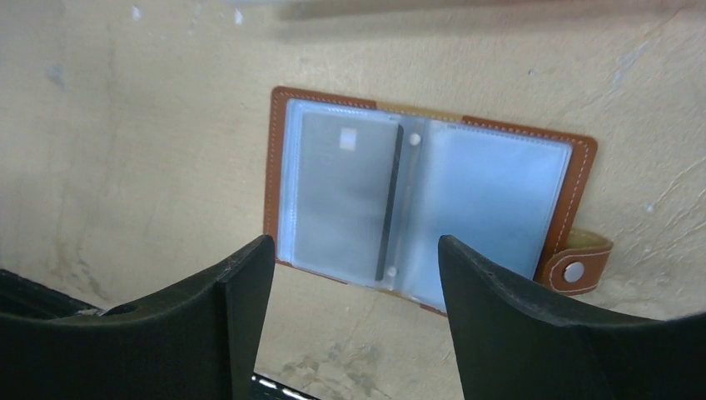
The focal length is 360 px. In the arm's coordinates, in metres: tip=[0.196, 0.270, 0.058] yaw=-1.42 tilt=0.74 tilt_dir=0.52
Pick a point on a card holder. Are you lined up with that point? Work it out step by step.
Card holder: pixel (393, 175)
Where the gripper would land, going straight down: (386, 214)
Offset right in the picture ≈ 0.004 m
Offset up in the picture ≈ 0.023 m
Picture right, in the arm's axes = (cos(yaw), sin(yaw)) = (cos(-1.42), sin(-1.42)) = (0.150, -0.989)
Picture up, in the arm's axes = (-sin(yaw), cos(yaw)) = (0.989, 0.150)
Move = offset right × picture right + offset up × picture up = 0.004 × (0.150, -0.989) + 0.023 × (0.989, 0.150) = (0.023, -0.001) m
Target = tip + move = (0.196, 0.270) + (0.023, -0.001) = (0.219, 0.269) m
Length of the move = √(0.023² + (-0.001)²) = 0.023 m
Lined up (within 0.02 m)? 0.023 ≥ 0.02, so no
